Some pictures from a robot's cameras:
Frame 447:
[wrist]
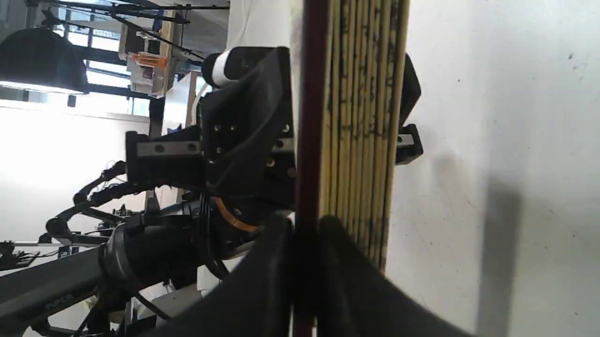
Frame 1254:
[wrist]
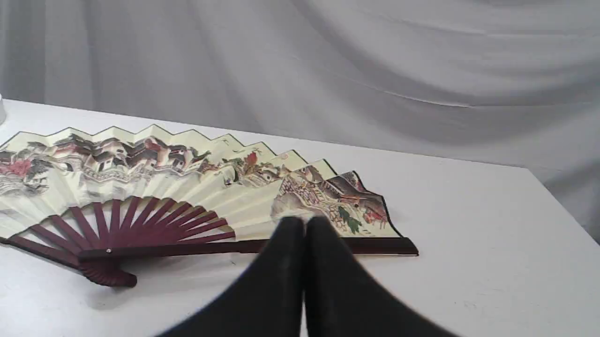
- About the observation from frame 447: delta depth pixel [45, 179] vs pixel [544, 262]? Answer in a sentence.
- The camera's distance to pixel [45, 179] is greater than its distance to pixel [544, 262] by 373 centimeters.
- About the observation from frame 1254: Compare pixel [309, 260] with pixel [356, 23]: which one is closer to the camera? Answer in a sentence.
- Weighing pixel [309, 260] against pixel [356, 23] for camera distance, the nearer is pixel [309, 260].
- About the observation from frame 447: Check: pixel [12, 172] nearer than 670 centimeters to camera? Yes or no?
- Yes.
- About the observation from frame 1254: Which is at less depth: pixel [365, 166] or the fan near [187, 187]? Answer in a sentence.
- Of pixel [365, 166] and the fan near [187, 187], the shallower in depth is the fan near [187, 187].
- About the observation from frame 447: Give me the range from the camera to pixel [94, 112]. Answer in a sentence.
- The distance from the camera to pixel [94, 112] is 433 centimeters.
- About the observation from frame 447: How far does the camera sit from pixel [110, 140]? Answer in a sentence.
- Pixel [110, 140] lies at roughly 422 centimeters from the camera.
